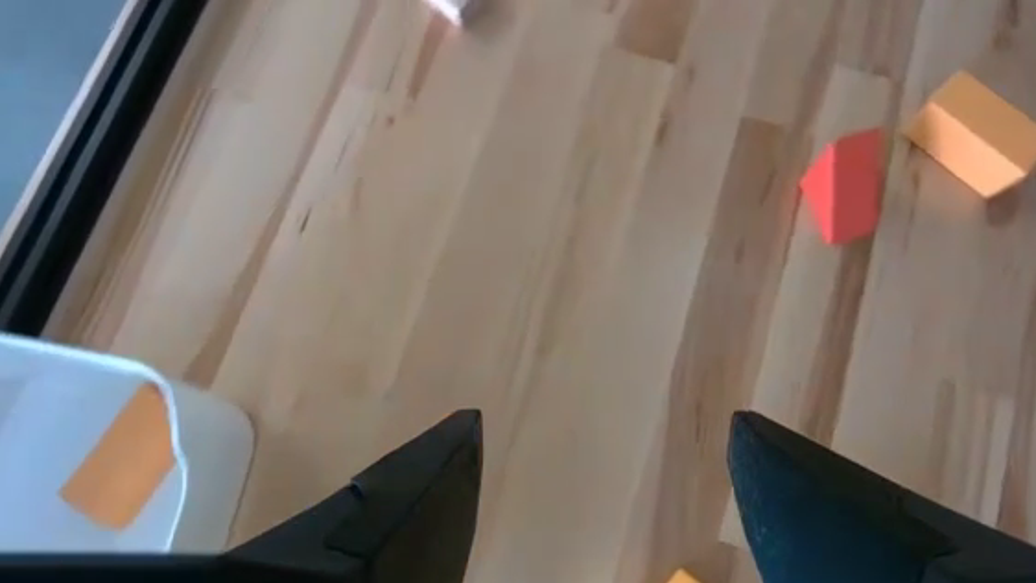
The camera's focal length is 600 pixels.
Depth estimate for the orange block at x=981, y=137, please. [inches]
12.1 inches.
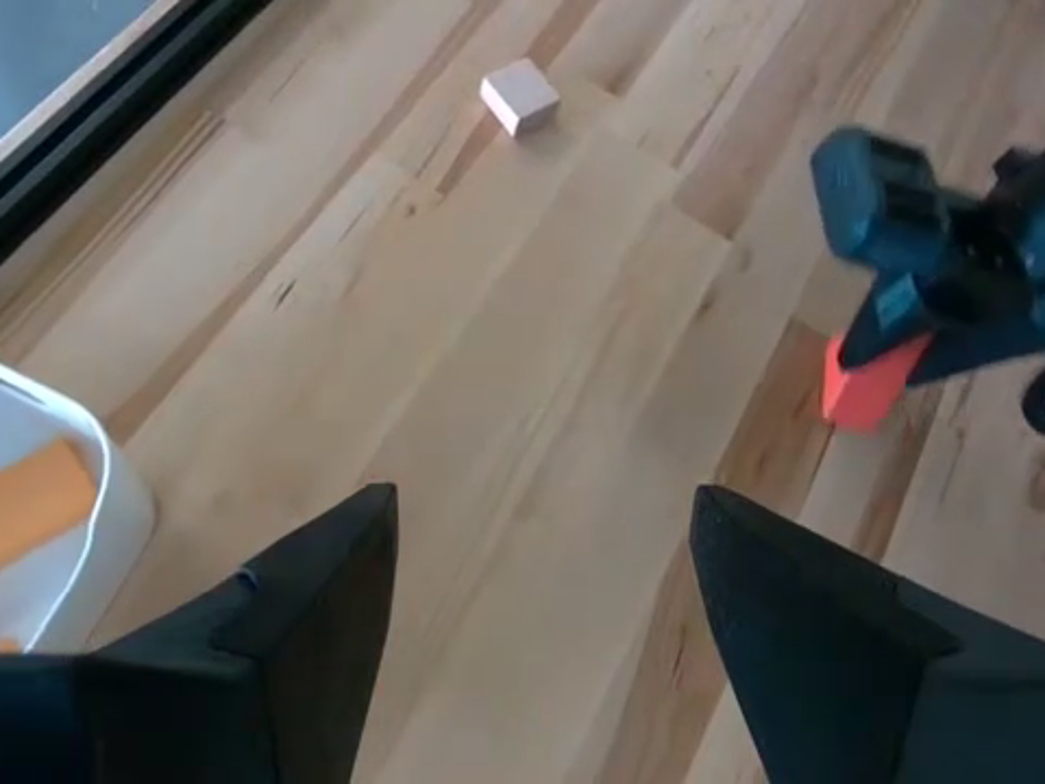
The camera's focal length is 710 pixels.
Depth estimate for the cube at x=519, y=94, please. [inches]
14.3 inches.
